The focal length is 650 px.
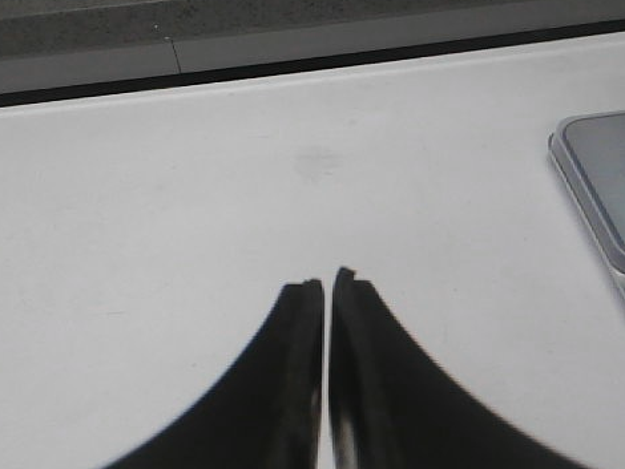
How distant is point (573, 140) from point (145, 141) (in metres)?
0.36

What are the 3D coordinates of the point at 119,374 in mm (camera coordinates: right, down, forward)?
(-127, 91, 442)

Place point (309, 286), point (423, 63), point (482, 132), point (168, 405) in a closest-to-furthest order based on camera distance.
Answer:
point (309, 286) → point (168, 405) → point (482, 132) → point (423, 63)

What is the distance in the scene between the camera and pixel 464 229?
1.624ft

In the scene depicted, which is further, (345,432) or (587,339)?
(587,339)

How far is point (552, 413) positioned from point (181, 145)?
368 millimetres

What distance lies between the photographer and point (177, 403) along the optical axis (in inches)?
16.75

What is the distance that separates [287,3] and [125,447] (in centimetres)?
38.4

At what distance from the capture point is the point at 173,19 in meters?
0.58

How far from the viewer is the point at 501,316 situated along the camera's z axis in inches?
17.49

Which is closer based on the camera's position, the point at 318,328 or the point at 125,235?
the point at 318,328

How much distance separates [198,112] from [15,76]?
18.0 centimetres

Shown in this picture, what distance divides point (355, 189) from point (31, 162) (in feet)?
0.95

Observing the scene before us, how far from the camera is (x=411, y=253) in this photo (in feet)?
1.59

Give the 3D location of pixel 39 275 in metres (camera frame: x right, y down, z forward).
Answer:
(-0.205, 0.030, 0.500)

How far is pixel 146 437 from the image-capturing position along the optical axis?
0.41 metres

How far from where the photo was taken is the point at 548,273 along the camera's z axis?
46.3cm

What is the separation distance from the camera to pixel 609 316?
0.44 meters

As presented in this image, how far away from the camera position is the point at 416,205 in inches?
20.27

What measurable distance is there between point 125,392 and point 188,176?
19.5 cm

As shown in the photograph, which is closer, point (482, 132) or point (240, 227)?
point (240, 227)

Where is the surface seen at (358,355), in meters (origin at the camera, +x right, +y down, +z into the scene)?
(0.006, 0.017, 0.093)

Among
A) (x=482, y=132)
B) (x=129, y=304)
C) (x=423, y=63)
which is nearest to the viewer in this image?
(x=129, y=304)
